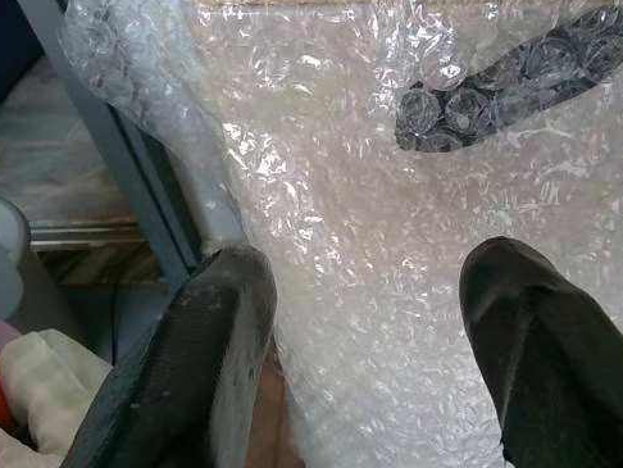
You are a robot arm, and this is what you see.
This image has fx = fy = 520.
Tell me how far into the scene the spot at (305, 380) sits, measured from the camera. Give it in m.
0.224m
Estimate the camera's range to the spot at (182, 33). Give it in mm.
140mm
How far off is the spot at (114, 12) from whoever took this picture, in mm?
152mm
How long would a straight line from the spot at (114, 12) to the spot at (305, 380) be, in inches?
6.1in
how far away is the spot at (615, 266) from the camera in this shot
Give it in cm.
14.5cm
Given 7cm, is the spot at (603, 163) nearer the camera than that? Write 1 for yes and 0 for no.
0
